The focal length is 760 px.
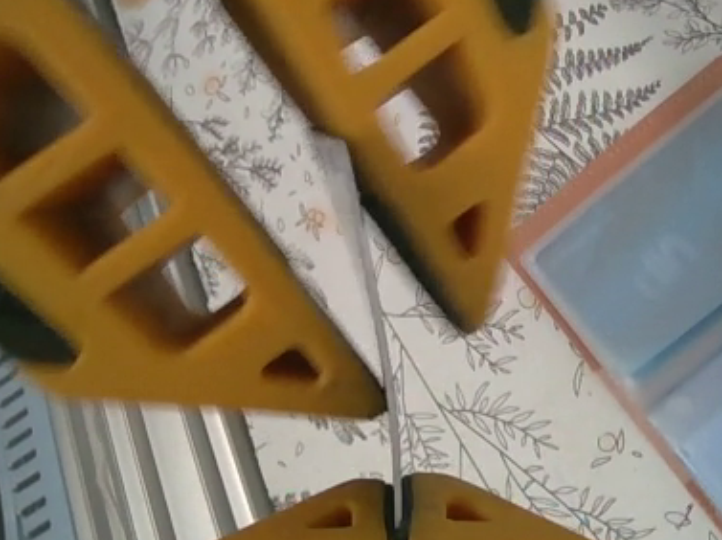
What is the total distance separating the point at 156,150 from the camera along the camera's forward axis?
6.9 cm

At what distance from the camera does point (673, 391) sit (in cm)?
23.0

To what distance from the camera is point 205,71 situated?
0.37 meters

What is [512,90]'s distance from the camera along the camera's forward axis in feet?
0.26

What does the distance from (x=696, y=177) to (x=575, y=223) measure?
0.04 m

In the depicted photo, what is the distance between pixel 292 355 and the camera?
0.09 m

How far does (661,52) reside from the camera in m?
0.27

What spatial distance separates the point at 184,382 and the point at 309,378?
1.4cm

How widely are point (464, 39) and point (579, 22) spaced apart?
0.23 meters

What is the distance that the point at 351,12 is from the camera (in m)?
0.08

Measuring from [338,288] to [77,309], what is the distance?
0.24 metres

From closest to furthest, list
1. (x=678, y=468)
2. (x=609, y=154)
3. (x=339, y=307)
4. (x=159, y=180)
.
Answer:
(x=159, y=180) → (x=678, y=468) → (x=609, y=154) → (x=339, y=307)

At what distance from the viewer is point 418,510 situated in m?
0.08

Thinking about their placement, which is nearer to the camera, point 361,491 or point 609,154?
point 361,491

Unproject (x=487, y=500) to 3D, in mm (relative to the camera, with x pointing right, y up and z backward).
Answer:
(14, -25, -83)

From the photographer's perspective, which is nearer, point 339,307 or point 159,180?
point 159,180

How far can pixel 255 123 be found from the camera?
347mm

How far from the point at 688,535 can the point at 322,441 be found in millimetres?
134

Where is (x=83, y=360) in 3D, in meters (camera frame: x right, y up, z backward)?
(-0.027, -0.009, -0.075)

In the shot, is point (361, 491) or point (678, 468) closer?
point (361, 491)

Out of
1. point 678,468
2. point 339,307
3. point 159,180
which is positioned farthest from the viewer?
point 339,307

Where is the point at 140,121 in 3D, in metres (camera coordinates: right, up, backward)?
(-0.020, 0.013, -0.068)

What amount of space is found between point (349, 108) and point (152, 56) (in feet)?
1.14
